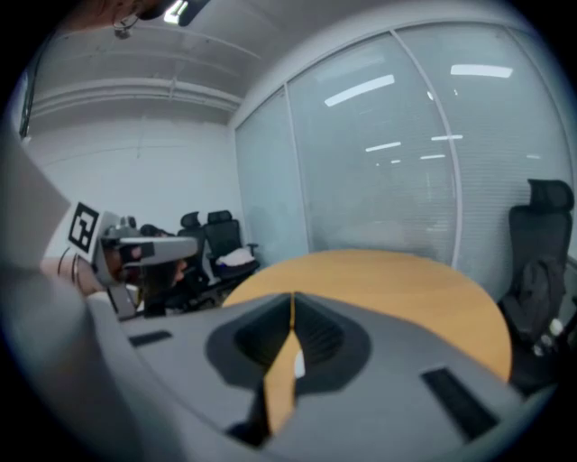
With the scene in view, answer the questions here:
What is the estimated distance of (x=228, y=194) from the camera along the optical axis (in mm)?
1923

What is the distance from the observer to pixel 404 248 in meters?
0.699

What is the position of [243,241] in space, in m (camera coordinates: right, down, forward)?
(-0.732, 0.222, 2.029)

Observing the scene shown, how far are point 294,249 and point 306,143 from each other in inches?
39.31

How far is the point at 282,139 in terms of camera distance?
1200mm

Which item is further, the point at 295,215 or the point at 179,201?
the point at 179,201

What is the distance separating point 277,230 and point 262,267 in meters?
0.724

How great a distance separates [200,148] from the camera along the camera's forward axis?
63.92 inches

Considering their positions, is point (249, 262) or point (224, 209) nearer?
point (249, 262)

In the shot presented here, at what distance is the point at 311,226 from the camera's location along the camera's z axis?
117.3 centimetres

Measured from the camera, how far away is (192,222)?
1.381 meters

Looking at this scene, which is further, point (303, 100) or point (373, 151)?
point (303, 100)

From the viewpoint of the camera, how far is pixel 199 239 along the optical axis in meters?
1.352

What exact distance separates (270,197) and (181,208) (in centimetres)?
122.6

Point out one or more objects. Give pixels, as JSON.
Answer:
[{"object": "plate", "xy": [297, 365]}]

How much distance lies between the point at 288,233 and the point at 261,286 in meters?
0.863

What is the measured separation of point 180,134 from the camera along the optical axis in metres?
1.409

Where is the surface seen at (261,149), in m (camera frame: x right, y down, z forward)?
(-0.353, -0.910, 1.445)
